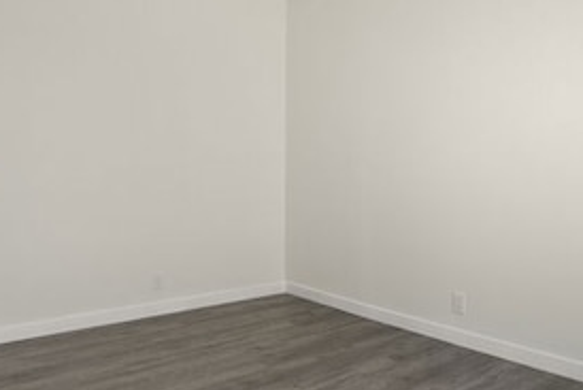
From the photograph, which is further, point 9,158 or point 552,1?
point 9,158

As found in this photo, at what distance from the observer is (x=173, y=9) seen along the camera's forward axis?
4.17 m

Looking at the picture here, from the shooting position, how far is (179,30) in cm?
422

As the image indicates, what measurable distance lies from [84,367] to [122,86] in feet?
6.53

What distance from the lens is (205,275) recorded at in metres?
4.47

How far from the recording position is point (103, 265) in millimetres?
3945

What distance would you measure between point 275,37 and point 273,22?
13 centimetres

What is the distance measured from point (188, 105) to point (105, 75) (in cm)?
68

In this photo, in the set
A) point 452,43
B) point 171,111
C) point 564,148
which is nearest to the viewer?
point 564,148

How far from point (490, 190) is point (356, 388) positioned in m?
1.46

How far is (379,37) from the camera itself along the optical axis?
156 inches

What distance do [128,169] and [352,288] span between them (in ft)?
6.46

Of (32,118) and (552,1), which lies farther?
(32,118)

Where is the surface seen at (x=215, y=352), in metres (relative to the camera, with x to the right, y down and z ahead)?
(-0.46, 0.97, 3.34)

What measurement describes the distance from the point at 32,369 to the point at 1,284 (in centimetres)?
76

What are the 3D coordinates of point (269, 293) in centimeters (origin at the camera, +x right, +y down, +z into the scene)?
(-19, 87, 485)

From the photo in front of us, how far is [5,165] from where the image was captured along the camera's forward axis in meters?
3.54

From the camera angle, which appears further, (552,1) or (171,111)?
(171,111)

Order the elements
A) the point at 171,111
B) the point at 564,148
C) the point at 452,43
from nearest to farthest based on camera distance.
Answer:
the point at 564,148
the point at 452,43
the point at 171,111

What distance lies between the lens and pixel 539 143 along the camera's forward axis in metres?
3.03

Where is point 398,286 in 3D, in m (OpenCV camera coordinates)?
(0.80, 0.66, 3.89)

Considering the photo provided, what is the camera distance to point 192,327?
389 cm

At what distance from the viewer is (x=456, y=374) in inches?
117
